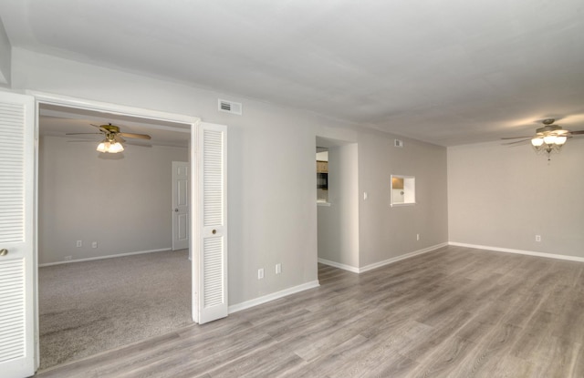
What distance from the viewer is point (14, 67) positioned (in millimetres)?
2217

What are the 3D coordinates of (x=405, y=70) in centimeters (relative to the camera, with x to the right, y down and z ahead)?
(113, -118, 273)

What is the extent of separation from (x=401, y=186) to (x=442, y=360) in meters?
4.45

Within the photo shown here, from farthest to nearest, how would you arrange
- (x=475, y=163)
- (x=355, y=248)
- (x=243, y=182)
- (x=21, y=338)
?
(x=475, y=163)
(x=355, y=248)
(x=243, y=182)
(x=21, y=338)

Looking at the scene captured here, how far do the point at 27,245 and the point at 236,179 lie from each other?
1.98 m

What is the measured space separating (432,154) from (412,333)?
5.16 meters

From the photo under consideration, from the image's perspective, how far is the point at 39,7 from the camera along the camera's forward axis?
5.79 ft

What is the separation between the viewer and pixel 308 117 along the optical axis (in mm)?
4203

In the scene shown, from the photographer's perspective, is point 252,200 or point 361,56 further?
point 252,200

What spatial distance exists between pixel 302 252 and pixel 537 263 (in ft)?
16.1

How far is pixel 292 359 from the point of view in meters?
2.41

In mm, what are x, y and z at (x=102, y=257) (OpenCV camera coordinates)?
(-4241, 1533, 6145)

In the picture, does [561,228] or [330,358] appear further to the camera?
[561,228]

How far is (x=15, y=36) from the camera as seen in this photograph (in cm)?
206

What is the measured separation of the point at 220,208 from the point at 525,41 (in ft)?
10.5

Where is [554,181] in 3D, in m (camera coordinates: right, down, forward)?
(5.58, -0.16, 5.84)

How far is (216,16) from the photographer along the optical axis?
6.11 feet

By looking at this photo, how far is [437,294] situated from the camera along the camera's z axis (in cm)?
388

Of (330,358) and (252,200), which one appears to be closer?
(330,358)

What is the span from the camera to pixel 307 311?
132 inches

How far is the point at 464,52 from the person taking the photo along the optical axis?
2359 mm

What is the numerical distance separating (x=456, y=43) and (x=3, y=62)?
3.45 meters

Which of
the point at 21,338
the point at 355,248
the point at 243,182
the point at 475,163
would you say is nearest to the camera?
the point at 21,338
